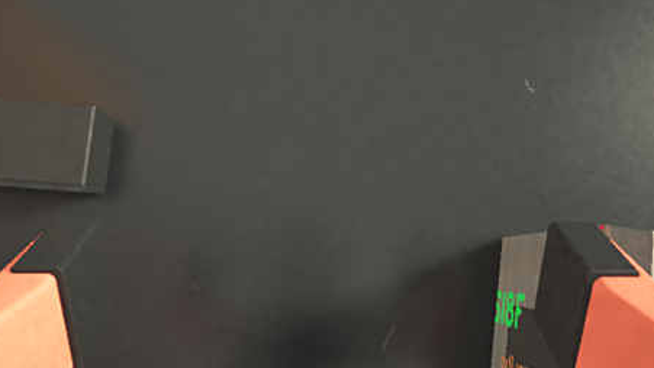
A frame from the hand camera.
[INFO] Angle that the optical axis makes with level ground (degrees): 82°
